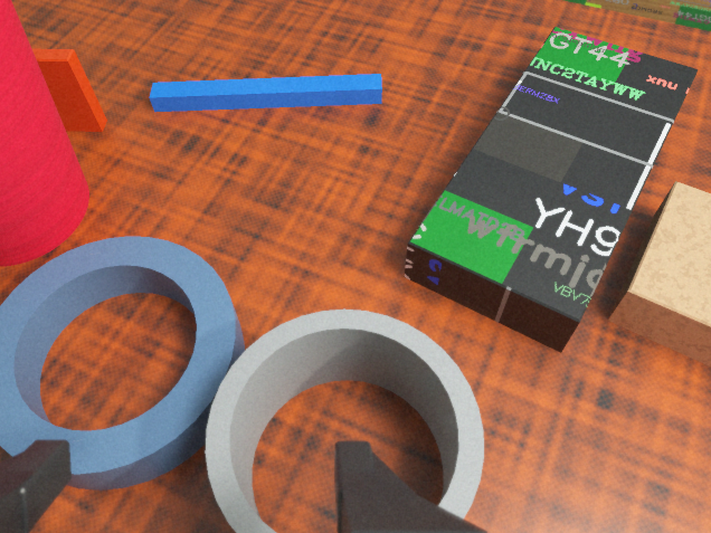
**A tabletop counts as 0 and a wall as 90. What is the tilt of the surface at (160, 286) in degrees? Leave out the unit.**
90

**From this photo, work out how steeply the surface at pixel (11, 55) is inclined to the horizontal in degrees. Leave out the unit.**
85

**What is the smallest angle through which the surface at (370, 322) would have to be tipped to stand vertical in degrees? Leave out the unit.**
90

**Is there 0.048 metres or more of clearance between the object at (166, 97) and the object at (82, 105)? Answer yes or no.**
no

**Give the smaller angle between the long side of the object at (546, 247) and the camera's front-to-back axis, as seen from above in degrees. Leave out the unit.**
32

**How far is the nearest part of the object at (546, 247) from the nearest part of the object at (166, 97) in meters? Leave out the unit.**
0.069

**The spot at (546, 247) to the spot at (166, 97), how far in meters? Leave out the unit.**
0.228

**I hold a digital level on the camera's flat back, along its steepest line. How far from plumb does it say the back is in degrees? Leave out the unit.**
57

